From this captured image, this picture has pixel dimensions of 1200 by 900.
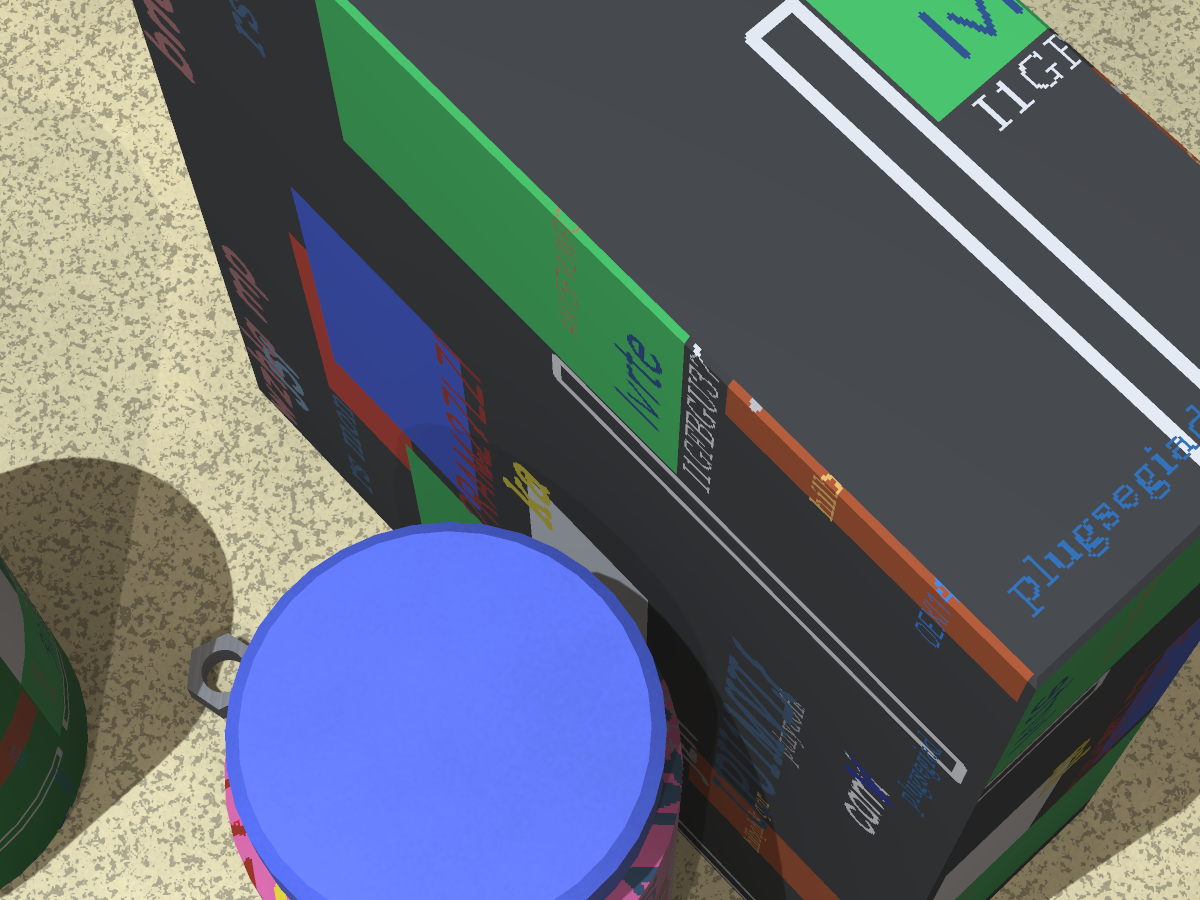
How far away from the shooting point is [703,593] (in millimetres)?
365

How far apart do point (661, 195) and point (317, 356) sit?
0.557 feet

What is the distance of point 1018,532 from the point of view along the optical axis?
0.29m

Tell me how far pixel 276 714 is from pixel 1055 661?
11.5 centimetres

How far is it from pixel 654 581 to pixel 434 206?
7.1 cm

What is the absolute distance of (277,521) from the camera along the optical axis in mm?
523

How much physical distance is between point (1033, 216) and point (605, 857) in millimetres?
102

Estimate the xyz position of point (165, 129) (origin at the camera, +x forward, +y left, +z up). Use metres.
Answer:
(0.554, 0.088, 0.065)

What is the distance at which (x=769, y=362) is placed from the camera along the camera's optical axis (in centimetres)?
29.5

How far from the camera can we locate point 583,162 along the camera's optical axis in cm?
30.4

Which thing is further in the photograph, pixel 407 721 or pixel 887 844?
pixel 887 844

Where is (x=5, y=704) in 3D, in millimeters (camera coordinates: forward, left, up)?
(440, 96, -41)

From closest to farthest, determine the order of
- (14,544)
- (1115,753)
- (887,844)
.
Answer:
(887,844), (1115,753), (14,544)

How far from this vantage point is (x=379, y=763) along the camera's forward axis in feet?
1.16

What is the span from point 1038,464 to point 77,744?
0.25 metres

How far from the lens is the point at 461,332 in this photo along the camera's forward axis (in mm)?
372

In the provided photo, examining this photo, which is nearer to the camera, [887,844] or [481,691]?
[481,691]

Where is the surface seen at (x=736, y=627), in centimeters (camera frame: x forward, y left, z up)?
(36.4, -1.8, -2.4)

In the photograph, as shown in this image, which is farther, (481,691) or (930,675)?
(481,691)

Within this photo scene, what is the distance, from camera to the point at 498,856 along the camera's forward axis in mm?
348

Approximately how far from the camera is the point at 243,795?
13.85 inches

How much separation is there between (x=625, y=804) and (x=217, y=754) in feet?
0.57

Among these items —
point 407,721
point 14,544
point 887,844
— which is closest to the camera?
point 407,721
